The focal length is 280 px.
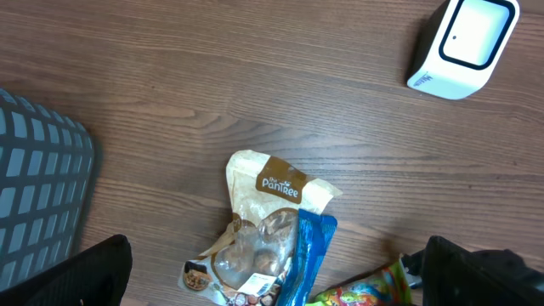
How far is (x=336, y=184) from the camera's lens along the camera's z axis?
41.2 cm

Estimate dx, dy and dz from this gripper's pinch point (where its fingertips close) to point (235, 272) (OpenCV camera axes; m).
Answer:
(-0.046, 0.113, 0.247)

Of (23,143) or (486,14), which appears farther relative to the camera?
(486,14)

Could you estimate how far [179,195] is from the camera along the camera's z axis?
406mm

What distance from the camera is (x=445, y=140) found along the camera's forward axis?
420mm

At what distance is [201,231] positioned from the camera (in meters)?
0.403

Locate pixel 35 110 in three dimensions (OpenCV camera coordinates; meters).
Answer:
(-0.239, -0.044, 0.275)

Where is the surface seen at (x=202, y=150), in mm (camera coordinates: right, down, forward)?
(-104, -6, 411)

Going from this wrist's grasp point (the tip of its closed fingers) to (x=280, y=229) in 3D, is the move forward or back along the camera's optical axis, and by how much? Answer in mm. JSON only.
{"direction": "forward", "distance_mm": 270}

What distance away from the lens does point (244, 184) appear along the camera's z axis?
1.184ft

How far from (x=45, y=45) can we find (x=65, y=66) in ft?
0.151

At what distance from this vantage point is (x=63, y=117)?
32.9cm

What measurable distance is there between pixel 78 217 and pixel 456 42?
1.793 ft

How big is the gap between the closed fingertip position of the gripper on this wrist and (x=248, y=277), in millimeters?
285

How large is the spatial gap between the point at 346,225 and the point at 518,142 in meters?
0.299

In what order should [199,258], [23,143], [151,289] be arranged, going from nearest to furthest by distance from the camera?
[23,143], [199,258], [151,289]

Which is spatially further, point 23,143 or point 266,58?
point 266,58

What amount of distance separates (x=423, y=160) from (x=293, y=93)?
0.730 feet

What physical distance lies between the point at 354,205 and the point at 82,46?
478 millimetres

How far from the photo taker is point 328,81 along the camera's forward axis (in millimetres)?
422

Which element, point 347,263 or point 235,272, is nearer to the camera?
point 235,272

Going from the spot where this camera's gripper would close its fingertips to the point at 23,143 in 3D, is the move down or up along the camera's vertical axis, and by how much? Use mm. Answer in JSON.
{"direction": "up", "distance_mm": 43}

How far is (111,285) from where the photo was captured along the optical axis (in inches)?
3.31

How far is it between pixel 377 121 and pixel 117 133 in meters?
0.392

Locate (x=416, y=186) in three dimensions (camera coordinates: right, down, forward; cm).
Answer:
(21.7, 4.9, 41.4)

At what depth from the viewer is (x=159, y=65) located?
0.418 m

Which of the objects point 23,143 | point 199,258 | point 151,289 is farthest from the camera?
point 151,289
